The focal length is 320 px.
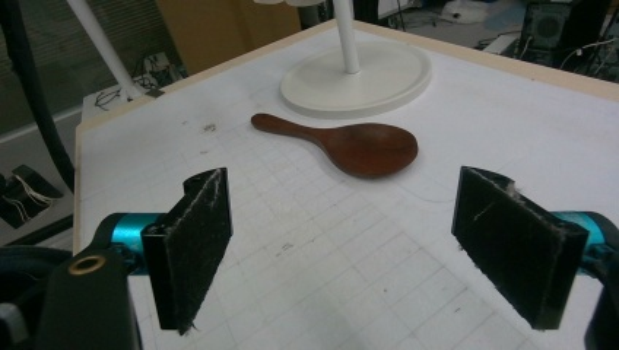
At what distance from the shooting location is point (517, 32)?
1927 millimetres

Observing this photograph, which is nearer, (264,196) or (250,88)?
(264,196)

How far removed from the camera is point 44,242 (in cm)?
130.0

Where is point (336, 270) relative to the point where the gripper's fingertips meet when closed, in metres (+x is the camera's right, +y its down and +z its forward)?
(0.011, 0.064, 0.119)

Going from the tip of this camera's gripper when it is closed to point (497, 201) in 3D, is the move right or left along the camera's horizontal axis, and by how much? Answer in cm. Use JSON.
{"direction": "right", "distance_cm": 3.9}

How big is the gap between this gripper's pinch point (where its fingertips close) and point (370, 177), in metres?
0.190

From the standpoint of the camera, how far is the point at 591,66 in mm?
1305

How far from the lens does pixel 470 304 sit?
19.6cm

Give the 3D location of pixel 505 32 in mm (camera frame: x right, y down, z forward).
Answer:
(1219, -881, 1957)

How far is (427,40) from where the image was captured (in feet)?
1.721

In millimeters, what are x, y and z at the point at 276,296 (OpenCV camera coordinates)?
(-23, 87, 225)

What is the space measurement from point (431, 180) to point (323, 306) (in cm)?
14.5

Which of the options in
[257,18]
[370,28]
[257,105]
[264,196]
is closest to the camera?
[264,196]

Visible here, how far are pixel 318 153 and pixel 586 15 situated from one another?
1.525 meters

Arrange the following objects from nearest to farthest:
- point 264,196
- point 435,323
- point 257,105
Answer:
point 435,323, point 264,196, point 257,105

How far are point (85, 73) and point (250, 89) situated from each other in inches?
102.17

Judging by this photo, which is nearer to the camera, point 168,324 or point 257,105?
point 168,324

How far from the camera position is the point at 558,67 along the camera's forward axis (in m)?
1.343

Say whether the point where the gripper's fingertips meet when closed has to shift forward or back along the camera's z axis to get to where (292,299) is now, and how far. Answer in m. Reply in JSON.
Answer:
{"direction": "forward", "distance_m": 0.108}

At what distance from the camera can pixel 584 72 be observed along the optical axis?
1.340 m

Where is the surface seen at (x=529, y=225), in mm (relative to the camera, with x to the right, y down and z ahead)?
(49, 11, 70)

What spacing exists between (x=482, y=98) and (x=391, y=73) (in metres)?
0.115

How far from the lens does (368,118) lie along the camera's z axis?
0.369 m

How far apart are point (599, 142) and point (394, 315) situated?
0.242m

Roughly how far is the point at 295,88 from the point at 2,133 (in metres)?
2.861

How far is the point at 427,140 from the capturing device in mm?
320
